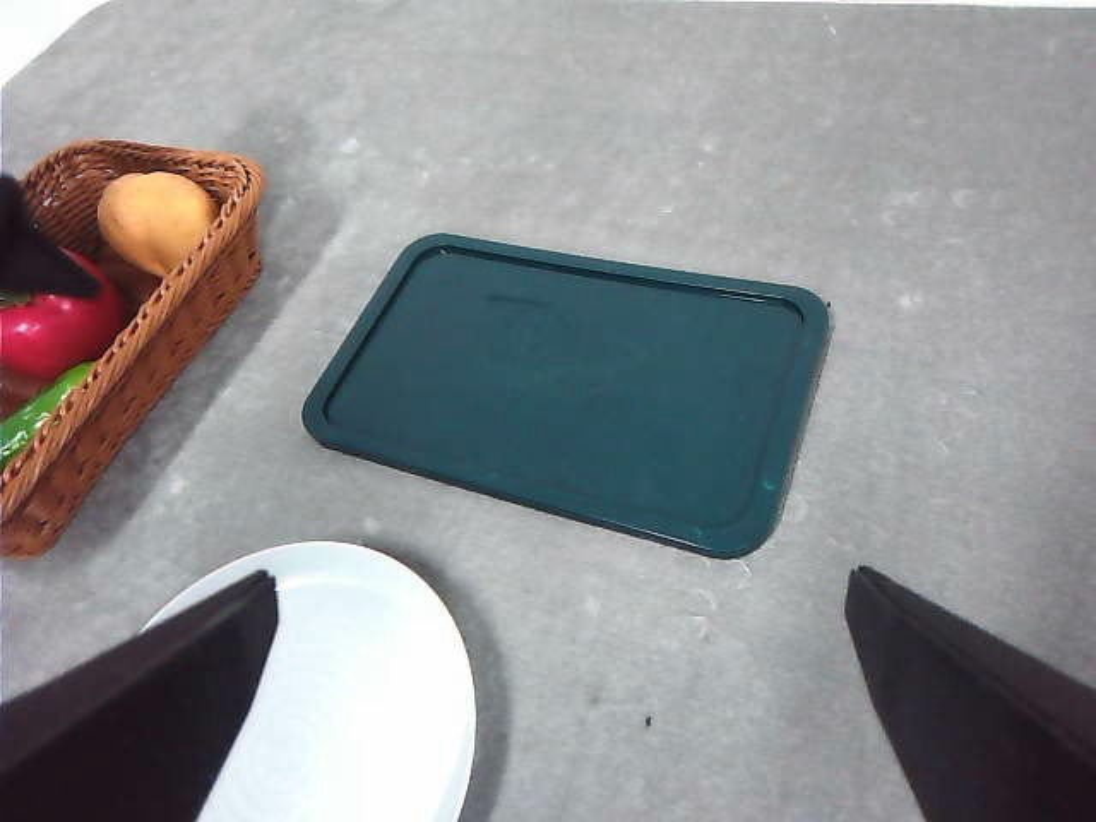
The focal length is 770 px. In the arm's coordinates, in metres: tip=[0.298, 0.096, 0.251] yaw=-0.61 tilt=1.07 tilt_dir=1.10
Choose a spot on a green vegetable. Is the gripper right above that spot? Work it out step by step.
Green vegetable: pixel (43, 413)
Going straight down, the gripper lands: below the image
Offset right in the image ≈ -0.336 m
Offset up in the image ≈ 0.217 m
Image right, in the arm's axes = (cos(yaw), sin(yaw)) = (cos(-0.61), sin(-0.61)) = (0.820, -0.573)
Image up, in the arm's axes = (-sin(yaw), cos(yaw)) = (0.573, 0.820)
Move = offset right × image right + offset up × image up = -0.336 × (0.820, -0.573) + 0.217 × (0.573, 0.820) = (-0.151, 0.370) m
New position = tip + move = (0.298, 0.096) + (-0.151, 0.370) = (0.147, 0.466) m
Length of the move = √((-0.151)² + 0.370²) = 0.400 m
Lined up (within 0.02 m)? 0.400 ≥ 0.02, so no
